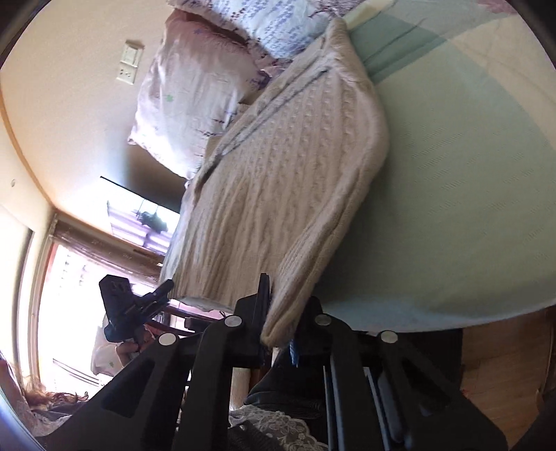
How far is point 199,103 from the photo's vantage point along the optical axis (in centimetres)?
45.2

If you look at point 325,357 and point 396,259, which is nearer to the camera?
point 325,357

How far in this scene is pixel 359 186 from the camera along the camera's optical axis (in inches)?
3.67

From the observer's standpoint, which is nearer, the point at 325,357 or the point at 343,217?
the point at 325,357

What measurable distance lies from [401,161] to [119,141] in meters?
1.130

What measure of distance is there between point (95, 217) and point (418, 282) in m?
3.315

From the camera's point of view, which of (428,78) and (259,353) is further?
(428,78)

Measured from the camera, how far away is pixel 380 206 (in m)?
0.107

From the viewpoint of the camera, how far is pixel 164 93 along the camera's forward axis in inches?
16.56

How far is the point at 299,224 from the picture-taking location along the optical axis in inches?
5.51

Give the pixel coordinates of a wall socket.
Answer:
[128, 64]

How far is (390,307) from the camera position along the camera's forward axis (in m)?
0.089

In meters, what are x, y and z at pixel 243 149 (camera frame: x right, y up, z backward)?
(-0.055, 0.126, -0.332)

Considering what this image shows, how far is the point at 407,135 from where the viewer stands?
0.324 feet

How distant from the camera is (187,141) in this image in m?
0.559

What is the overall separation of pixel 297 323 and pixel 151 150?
2.709 feet

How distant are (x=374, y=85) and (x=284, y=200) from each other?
12.5 centimetres

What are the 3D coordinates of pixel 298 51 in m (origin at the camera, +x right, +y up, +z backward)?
(0.044, 0.366, -0.334)

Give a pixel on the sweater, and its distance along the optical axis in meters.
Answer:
(295,166), 0.174 meters
